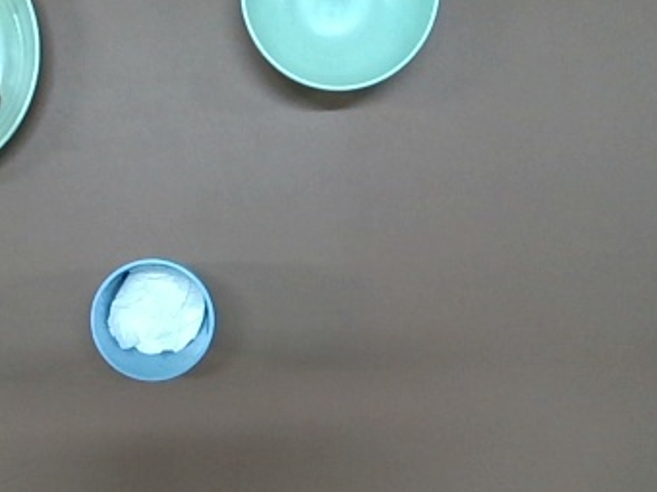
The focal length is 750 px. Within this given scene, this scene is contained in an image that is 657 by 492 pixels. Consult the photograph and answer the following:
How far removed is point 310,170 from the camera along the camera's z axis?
573 millimetres

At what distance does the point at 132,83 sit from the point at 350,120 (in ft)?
0.543

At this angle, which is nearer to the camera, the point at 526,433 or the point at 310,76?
the point at 310,76

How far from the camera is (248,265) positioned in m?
0.571

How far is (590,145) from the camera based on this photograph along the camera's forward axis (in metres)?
0.603

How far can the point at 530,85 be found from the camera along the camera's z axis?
0.593m

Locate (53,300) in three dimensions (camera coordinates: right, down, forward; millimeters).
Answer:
(-211, 41, 550)

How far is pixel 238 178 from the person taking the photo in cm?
56.6

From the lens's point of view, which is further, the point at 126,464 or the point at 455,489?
the point at 455,489

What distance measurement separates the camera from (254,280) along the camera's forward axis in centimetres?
57.2

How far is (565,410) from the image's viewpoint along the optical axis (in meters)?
0.615

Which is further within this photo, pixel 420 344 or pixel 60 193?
pixel 420 344

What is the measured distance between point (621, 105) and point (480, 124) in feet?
0.355

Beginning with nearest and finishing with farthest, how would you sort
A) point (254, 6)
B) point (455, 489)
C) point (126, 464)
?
point (254, 6), point (126, 464), point (455, 489)

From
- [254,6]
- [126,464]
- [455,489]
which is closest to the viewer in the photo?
[254,6]

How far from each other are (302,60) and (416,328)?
22.1 centimetres

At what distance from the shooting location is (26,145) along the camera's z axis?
53.9cm

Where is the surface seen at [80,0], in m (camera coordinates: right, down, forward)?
(-0.183, -0.181, 0.539)

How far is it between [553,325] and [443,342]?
8.7 cm

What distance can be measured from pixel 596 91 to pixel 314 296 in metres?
0.262

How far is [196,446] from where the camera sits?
57.4 cm

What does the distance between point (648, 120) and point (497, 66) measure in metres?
0.123

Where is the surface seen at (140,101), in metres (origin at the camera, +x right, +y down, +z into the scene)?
(-0.141, -0.108, 0.551)
